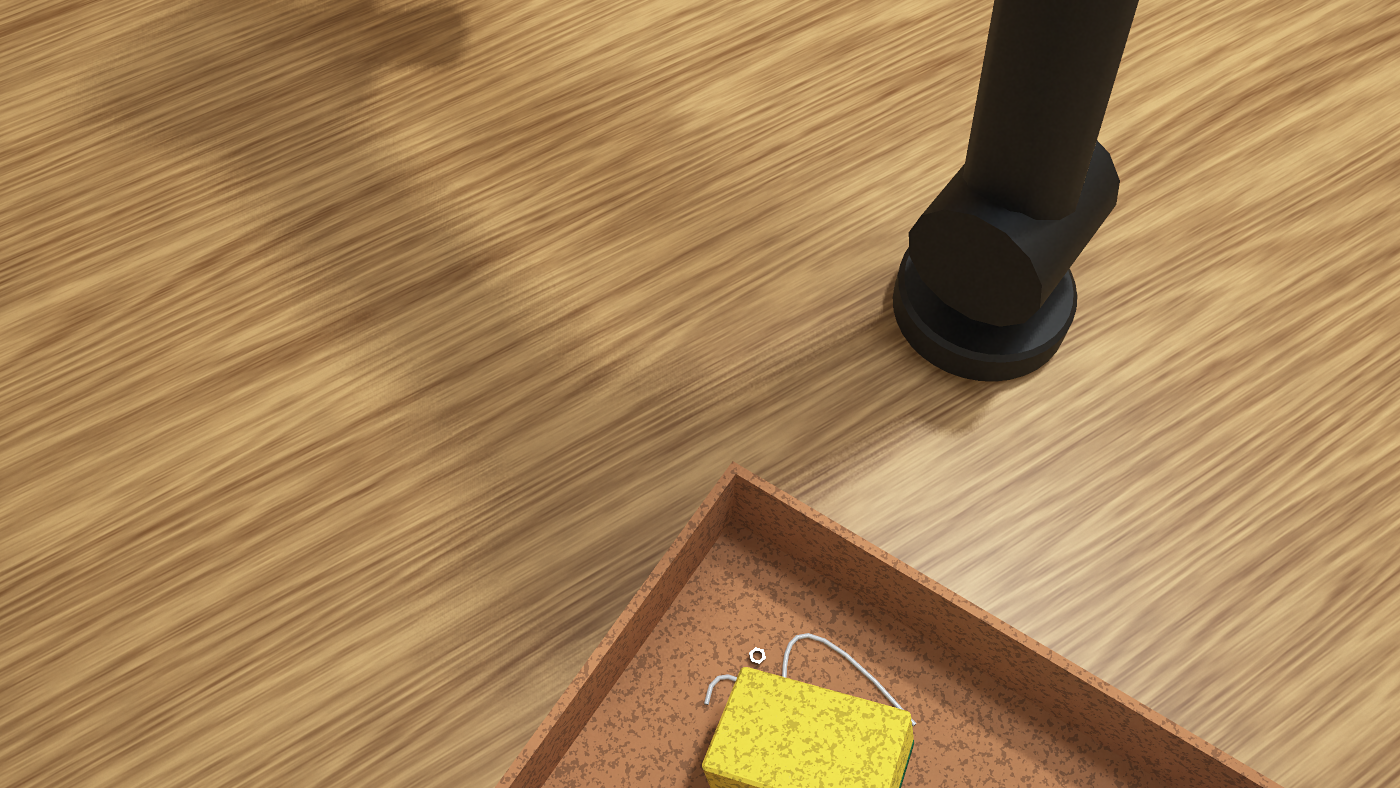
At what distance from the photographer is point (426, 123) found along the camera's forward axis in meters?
1.038

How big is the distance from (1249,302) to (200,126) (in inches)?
33.92

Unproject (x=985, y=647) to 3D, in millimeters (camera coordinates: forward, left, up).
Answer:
(774, -179, -159)

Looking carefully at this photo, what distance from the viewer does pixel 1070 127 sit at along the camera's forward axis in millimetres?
732

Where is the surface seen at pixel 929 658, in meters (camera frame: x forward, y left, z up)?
(0.810, -0.150, -0.173)

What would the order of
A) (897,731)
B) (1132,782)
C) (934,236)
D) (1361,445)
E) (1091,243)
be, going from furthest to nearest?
(1091,243), (1361,445), (934,236), (1132,782), (897,731)

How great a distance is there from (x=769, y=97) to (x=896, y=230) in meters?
0.172

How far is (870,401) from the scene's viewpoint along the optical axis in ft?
2.987

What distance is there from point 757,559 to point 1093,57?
38.3 centimetres

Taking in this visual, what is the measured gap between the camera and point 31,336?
3.033 feet

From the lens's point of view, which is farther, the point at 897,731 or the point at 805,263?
the point at 805,263

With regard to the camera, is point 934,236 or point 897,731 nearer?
point 897,731

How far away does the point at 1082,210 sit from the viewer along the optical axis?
82.2 cm

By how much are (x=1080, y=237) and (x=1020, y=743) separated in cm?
33.3

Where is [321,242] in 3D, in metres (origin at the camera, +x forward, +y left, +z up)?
(0.974, 0.298, 0.119)

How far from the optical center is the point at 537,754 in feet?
2.336

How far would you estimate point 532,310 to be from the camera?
94.5 cm

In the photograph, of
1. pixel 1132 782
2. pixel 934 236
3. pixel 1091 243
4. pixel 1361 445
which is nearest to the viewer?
pixel 1132 782

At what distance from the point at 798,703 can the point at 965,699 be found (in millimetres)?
135

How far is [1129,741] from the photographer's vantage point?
29.77 inches

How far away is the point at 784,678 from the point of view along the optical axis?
73.8 cm

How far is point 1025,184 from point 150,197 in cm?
68.2
